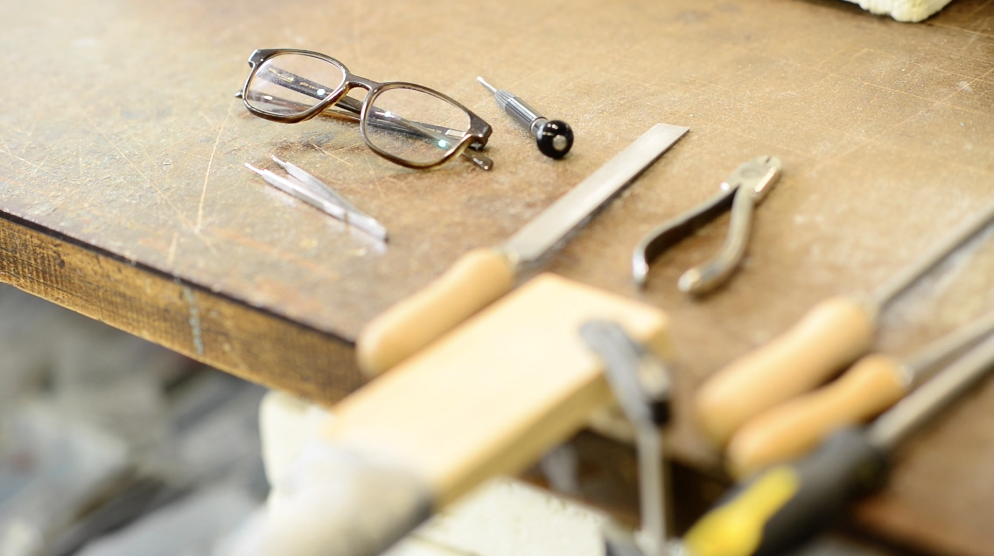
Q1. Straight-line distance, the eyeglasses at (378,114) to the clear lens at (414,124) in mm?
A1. 25

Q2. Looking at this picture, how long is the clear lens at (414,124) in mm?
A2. 57

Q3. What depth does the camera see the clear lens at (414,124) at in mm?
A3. 816

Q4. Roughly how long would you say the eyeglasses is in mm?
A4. 142

